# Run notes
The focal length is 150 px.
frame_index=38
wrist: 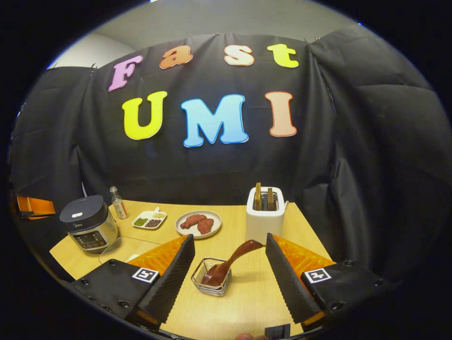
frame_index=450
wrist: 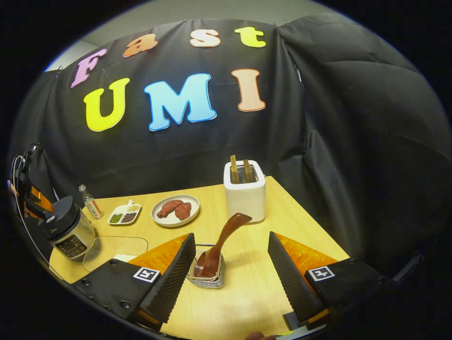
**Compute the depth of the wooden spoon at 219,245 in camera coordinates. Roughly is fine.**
Approximately 10 cm.

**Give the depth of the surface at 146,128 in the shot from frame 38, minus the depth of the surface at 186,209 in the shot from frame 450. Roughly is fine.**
59 cm.

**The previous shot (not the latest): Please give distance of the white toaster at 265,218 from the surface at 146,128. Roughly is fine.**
Approximately 85 cm.

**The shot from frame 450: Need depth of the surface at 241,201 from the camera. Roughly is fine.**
Approximately 16 cm.

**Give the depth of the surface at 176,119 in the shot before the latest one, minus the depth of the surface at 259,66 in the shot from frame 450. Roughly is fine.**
52 cm.

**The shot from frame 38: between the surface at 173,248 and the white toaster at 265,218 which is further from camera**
The white toaster at 265,218.

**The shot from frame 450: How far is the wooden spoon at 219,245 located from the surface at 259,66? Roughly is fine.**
Approximately 38 cm.

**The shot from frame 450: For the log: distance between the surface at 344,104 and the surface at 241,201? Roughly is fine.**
Approximately 31 cm.

